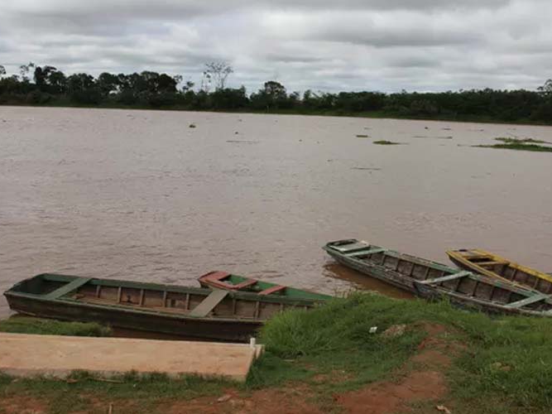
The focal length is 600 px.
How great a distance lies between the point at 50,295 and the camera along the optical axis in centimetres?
1088

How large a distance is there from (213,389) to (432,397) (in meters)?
1.90

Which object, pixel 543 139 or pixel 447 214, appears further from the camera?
pixel 543 139

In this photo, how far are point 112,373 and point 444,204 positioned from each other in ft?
66.6

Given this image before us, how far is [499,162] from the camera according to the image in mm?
40511

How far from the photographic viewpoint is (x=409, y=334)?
257 inches

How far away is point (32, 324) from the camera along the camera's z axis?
8.97 meters

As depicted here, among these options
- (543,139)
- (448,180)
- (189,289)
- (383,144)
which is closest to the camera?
(189,289)

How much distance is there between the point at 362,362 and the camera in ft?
19.9

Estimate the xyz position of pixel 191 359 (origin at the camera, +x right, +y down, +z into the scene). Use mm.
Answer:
(-802, 1452, 5687)

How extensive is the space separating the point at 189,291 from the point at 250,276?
3.01 metres

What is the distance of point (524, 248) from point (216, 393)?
14625 millimetres

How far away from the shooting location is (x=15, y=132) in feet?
170

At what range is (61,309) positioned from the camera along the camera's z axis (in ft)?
34.7

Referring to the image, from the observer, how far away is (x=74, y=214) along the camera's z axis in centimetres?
1934

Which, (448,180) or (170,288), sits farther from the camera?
(448,180)

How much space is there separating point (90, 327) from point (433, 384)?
533cm

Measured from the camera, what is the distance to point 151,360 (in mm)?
5630

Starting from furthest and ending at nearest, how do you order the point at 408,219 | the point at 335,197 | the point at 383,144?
the point at 383,144 > the point at 335,197 > the point at 408,219

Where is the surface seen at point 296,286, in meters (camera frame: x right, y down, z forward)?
(0.46, 1.79, 13.39)

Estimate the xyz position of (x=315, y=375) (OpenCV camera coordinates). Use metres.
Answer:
(0.38, 1.61, 5.69)

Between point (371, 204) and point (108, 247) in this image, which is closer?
point (108, 247)

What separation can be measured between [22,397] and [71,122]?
2718 inches
